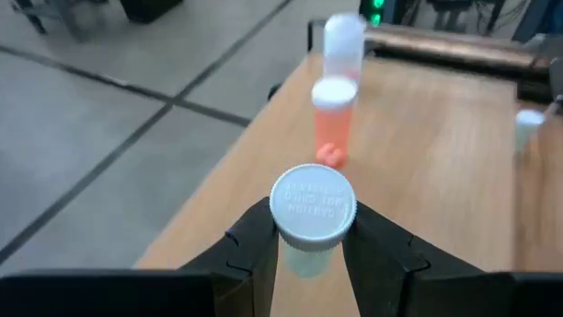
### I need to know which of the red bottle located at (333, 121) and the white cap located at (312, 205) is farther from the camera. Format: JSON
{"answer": "red bottle"}

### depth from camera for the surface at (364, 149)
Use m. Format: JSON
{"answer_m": 0.221}

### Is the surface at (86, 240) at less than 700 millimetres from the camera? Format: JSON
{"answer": false}

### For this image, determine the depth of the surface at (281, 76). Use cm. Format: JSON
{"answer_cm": 207.3}

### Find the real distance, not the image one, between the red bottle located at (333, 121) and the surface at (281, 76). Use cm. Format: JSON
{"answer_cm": 196.9}

